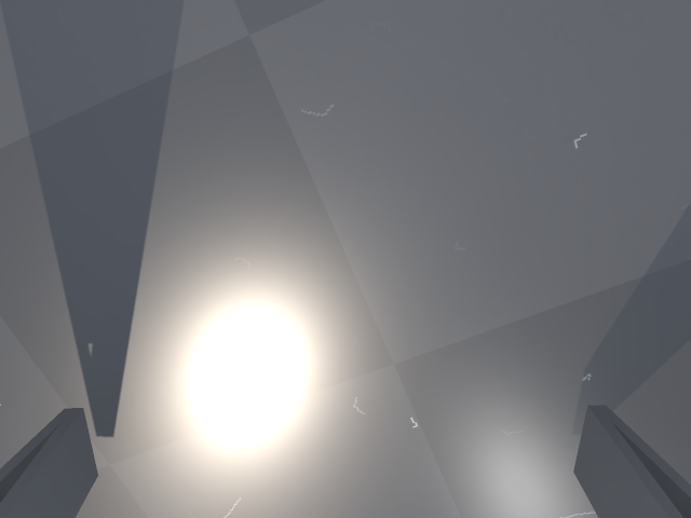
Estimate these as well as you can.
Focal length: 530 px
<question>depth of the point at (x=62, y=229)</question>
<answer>roughly 7.8 centimeters</answer>
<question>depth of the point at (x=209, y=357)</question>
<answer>roughly 8.6 centimeters</answer>
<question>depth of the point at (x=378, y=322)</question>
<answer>roughly 8.4 centimeters</answer>
